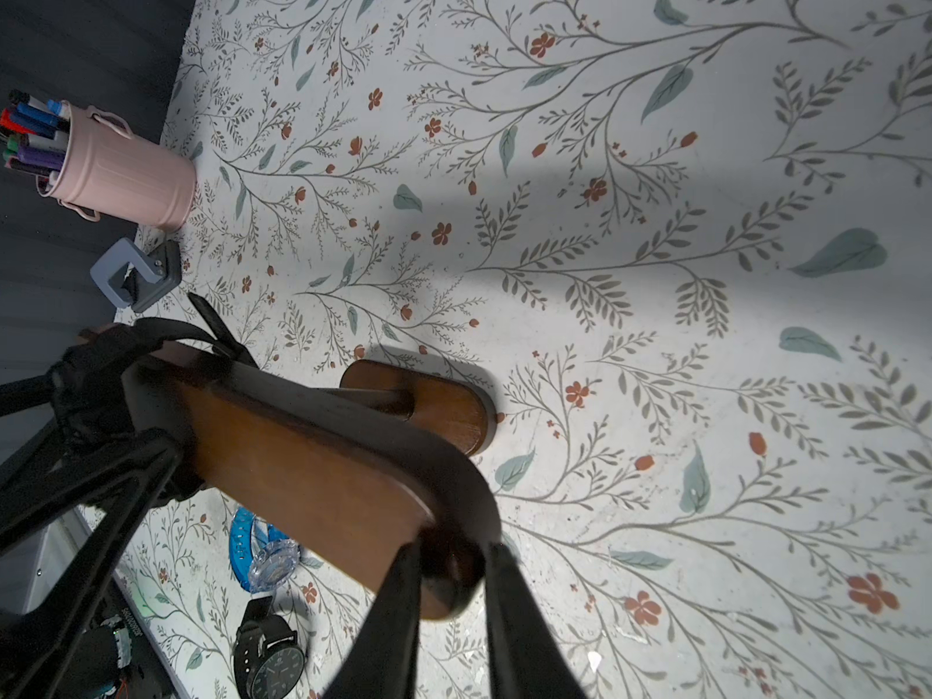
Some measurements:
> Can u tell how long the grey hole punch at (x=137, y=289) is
11.2 centimetres
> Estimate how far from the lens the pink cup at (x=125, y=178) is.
41.7 centimetres
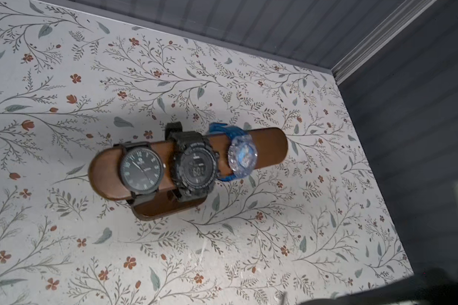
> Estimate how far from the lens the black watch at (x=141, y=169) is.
22.4 centimetres
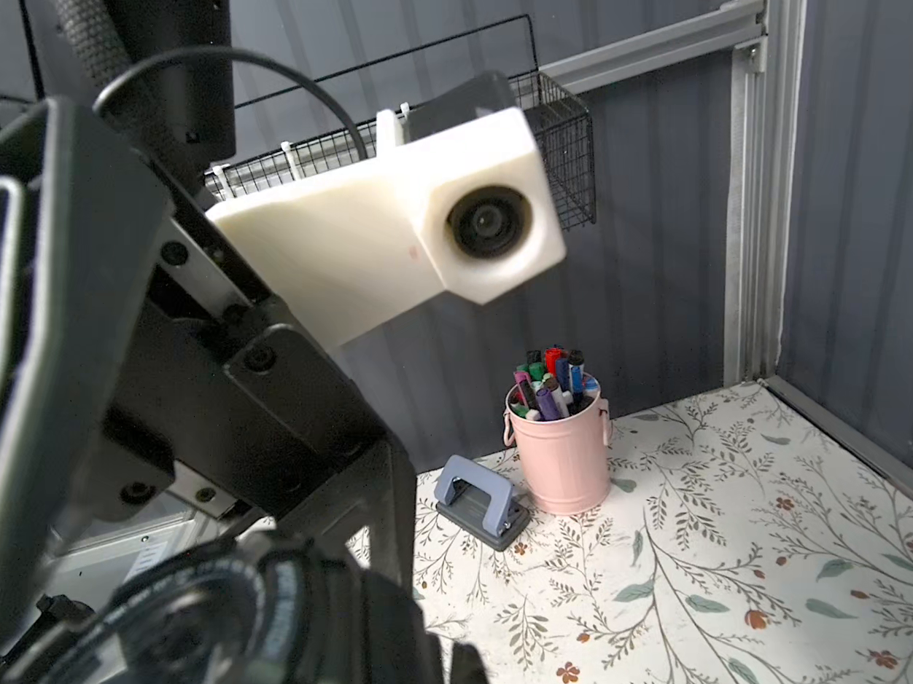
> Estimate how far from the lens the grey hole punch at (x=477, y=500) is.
54.8 centimetres
